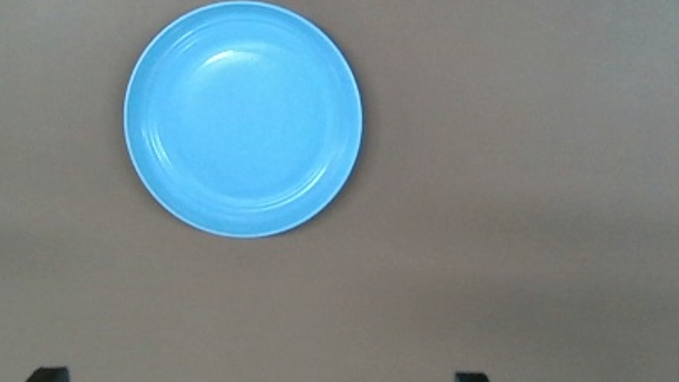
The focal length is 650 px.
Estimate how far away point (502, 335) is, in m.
0.587
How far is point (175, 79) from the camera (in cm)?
55.1
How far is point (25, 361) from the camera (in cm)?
60.1
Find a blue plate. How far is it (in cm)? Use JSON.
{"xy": [242, 103], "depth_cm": 55.6}
